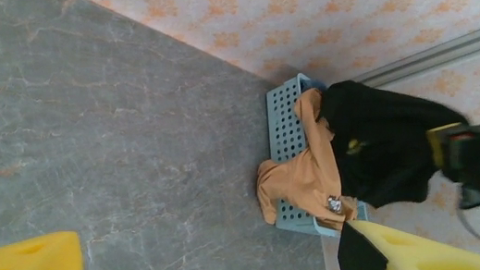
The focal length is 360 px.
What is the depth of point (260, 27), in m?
0.625
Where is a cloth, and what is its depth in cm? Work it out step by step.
Location: (304, 180)
Endpoints: (257, 180), (333, 156)
Apparent span = sqrt((333 - 257)^2 + (180 - 156)^2) = 80 px
Real span: about 13.4 cm
Distance = focal length * real span / apparent span = 360 * 13.4 / 80 = 60.3 cm
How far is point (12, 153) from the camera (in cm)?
37.7
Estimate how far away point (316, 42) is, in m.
0.682
